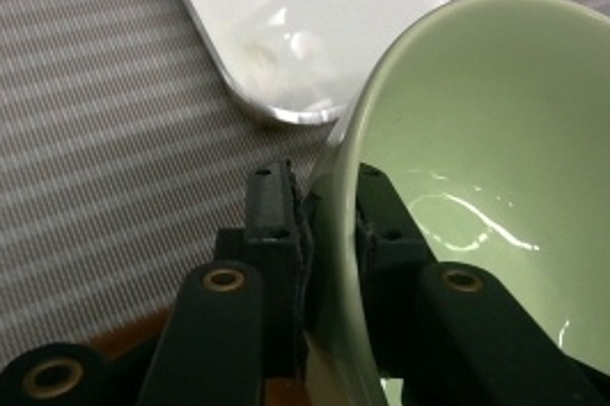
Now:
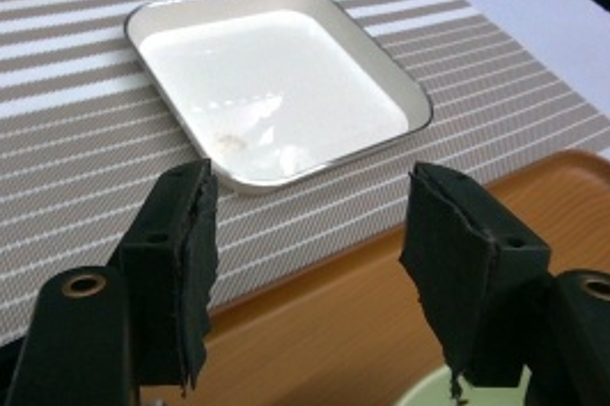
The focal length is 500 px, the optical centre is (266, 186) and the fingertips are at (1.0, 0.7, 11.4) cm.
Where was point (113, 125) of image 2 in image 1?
[111, 11]
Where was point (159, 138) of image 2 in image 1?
[166, 34]
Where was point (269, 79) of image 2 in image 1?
out of view
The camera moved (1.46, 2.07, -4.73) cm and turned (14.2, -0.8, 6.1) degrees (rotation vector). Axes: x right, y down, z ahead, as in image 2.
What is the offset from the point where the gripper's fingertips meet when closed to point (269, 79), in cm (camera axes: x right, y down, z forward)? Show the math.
In image 1: out of view, so can't triangulate
Depth by eye ≈ 30.8 cm
Right of the camera = (x - centre x) * depth / focal length = (269 - 266) * 30.8 / 500 = 0.2 cm
Down from the camera = (y - centre y) * depth / focal length = (79 - 186) * 30.8 / 500 = -6.6 cm
Offset = (right, down, depth) - fingertips = (0.2, -6.6, 30.8) - (1.0, 0.7, 11.4) = (-0.8, -7.3, 19.4) cm
Between the fingers? no
